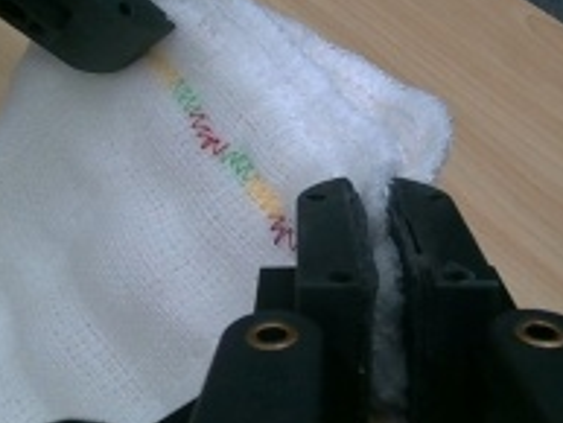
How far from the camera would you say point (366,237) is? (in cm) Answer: That's 9.3 cm.
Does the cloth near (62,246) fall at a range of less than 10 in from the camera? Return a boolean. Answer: True
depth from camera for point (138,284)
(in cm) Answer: Its depth is about 12.7 cm.
